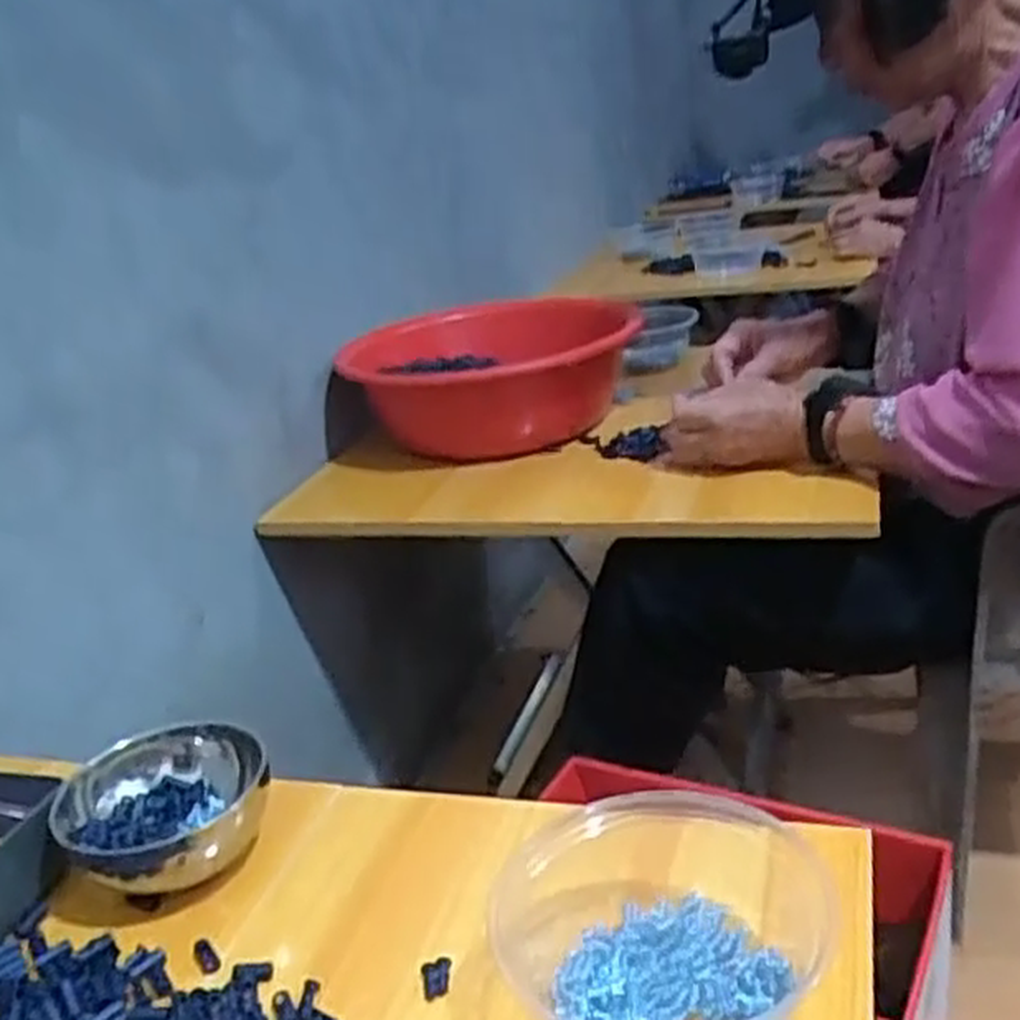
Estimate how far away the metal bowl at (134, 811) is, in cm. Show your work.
Edge pixels: (49, 812), (264, 811)
True span ≈ 11.8 cm
Span in the image = √((264 − 49)² + (812 − 811)²) = 215 px
Focal length ≈ 1040 px
Distance = focal length × true span / span in the image = 1040 × 11.8 / 215 = 57.1 cm
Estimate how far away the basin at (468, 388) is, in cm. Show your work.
Edge pixels: (332, 369), (639, 324)
True span ≈ 35.5 cm
Span in the image = √((639 − 332)² + (369 − 324)²) = 310 px
Distance = focal length × true span / span in the image = 1040 × 35.5 / 310 = 119.1 cm
